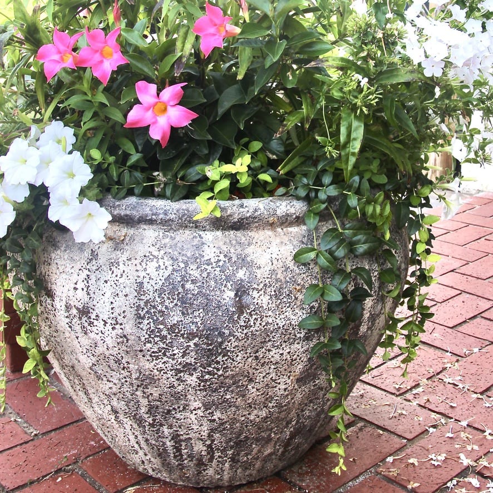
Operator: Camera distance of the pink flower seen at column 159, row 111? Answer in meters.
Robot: 1.32
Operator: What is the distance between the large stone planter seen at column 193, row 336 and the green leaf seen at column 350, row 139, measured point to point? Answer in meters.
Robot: 0.35
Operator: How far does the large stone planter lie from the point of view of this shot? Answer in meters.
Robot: 1.36
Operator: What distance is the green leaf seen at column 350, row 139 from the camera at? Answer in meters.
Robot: 1.31
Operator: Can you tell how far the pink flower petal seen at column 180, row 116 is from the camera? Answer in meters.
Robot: 1.31
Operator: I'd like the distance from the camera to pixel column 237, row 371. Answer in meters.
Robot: 1.39
